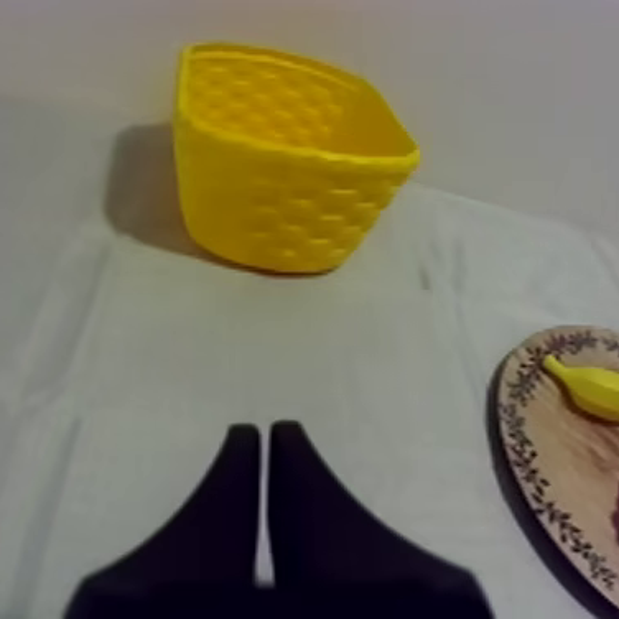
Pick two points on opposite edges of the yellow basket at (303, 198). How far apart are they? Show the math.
True size: about 17.0 cm
Edge pixels: (175, 144), (402, 182)
Size in pixels = sqrt((402 - 175)^2 + (182 - 144)^2) = 230 px
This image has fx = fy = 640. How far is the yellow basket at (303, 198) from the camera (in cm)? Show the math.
Depth = focal length * true size / size in pixels = 640 * 17.0 / 230 = 47.3 cm
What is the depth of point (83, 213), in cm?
51.4
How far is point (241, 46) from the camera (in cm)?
57.6
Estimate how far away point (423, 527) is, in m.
0.341
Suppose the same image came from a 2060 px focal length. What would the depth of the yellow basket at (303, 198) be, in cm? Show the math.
Depth = focal length * true size / size in pixels = 2060 * 17.0 / 230 = 152.3 cm
